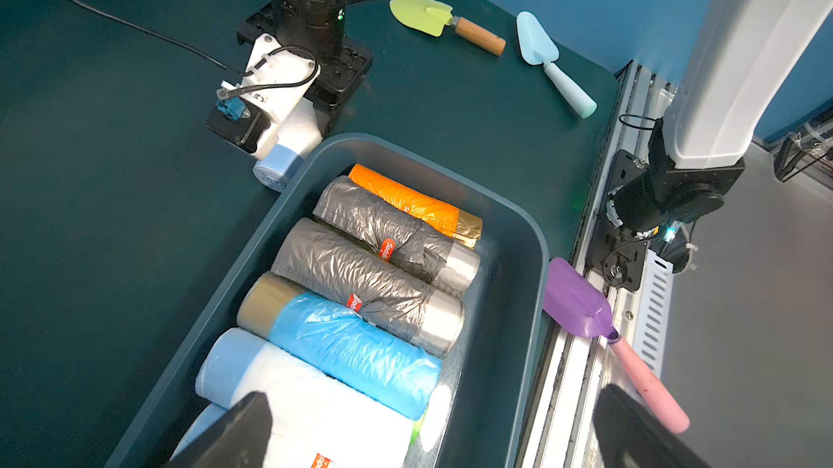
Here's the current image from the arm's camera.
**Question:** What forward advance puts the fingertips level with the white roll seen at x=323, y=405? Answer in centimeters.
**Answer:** 7.8 centimeters

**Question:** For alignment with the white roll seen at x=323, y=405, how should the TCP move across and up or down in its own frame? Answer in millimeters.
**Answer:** left 72 millimeters / down 121 millimeters

